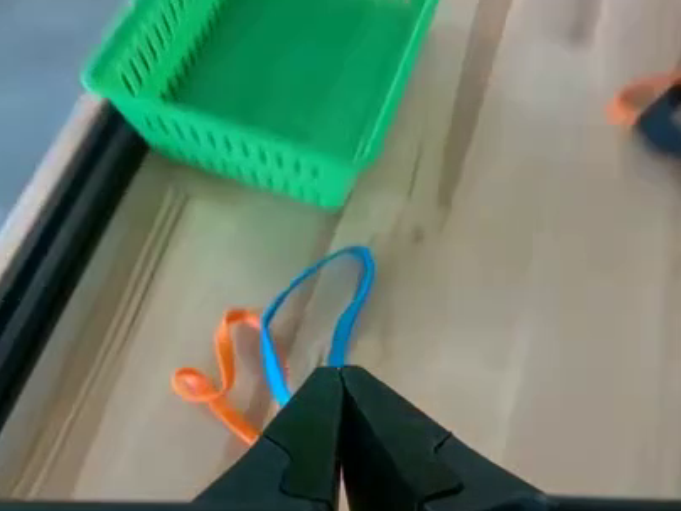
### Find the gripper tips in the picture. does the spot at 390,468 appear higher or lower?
lower

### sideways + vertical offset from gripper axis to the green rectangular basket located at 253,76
3.0 cm left, 6.6 cm up

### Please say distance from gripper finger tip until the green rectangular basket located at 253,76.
approximately 20.1 cm

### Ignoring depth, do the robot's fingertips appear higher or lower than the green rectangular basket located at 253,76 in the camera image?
lower

